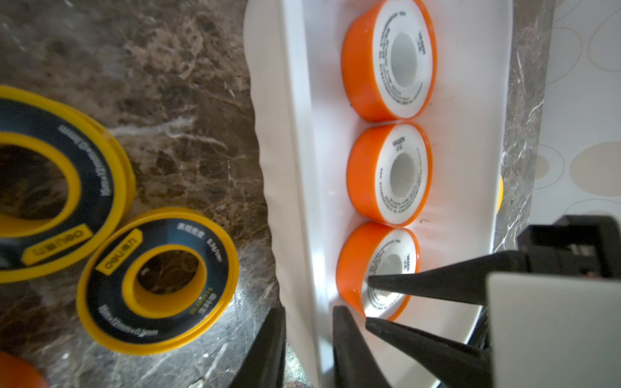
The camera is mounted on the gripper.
Operator: Of the two, the white box near column 295, row 134 and point column 209, row 66, which is closest to the camera? Answer in a sentence.
Robot: Of the white box near column 295, row 134 and point column 209, row 66, the lower depth value goes to the white box near column 295, row 134.
Operator: What distance is point column 437, row 283 from the camera at? Answer in a sentence.
Robot: The picture puts point column 437, row 283 at a depth of 11.4 centimetres.
Operator: How much distance separates the camera from point column 498, row 93? Answer in a sentence.
Robot: The estimated depth of point column 498, row 93 from the camera is 14.1 centimetres.
